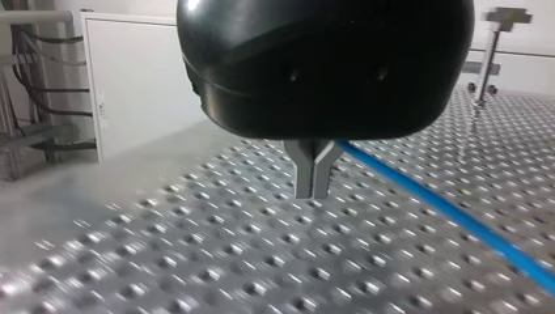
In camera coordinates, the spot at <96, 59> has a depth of 57.5 inches.
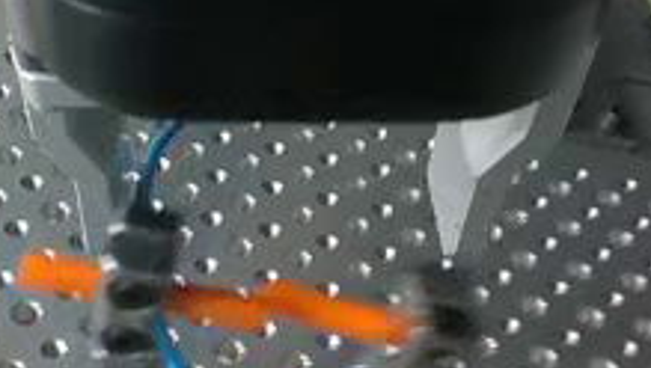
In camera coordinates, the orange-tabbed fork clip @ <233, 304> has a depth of 3.1 inches.
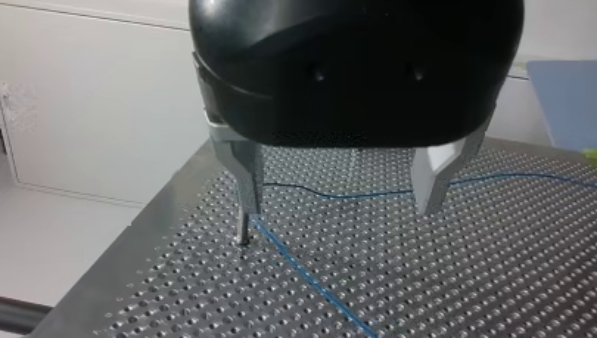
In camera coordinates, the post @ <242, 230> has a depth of 19.9 inches.
